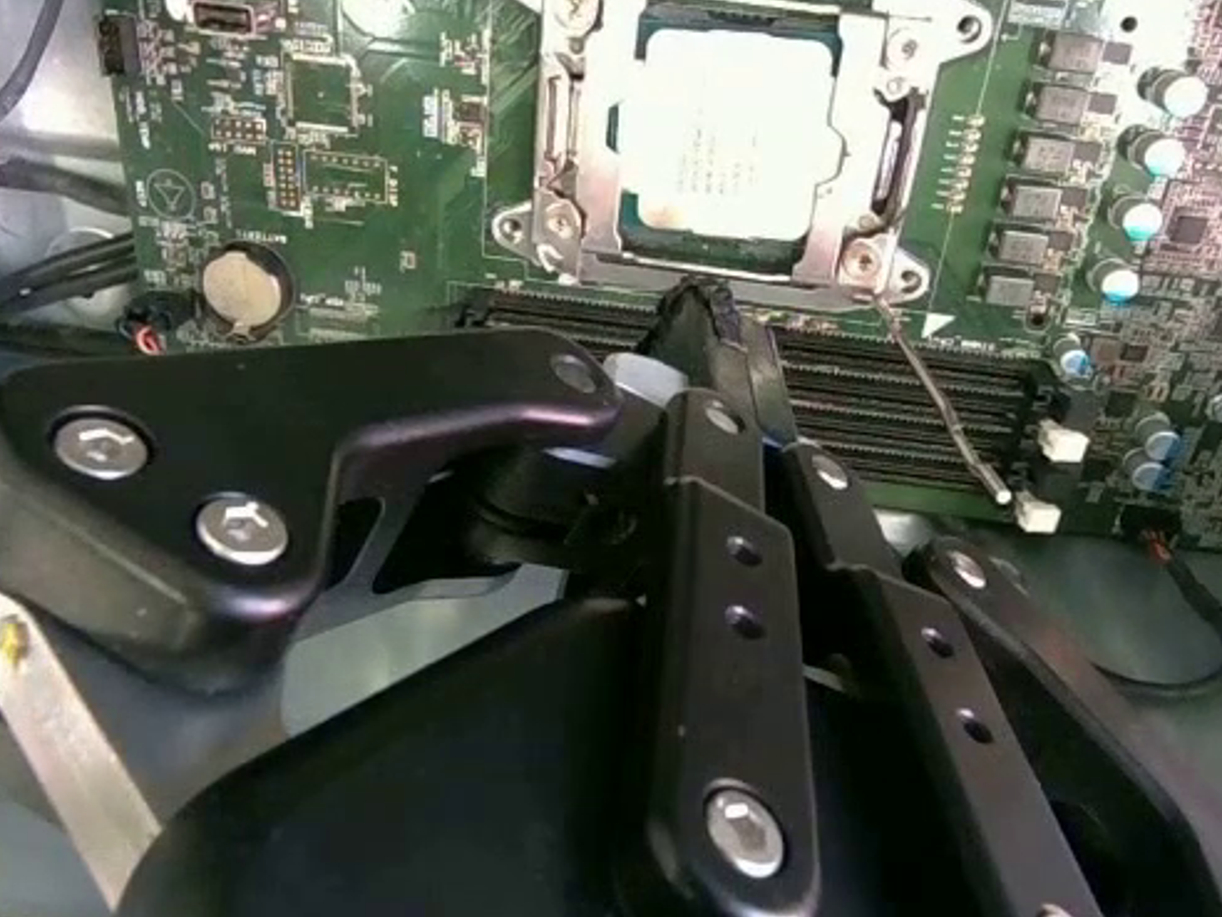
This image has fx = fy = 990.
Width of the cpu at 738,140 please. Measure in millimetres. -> 48 millimetres
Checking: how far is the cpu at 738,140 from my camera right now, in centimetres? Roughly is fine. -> 21 centimetres
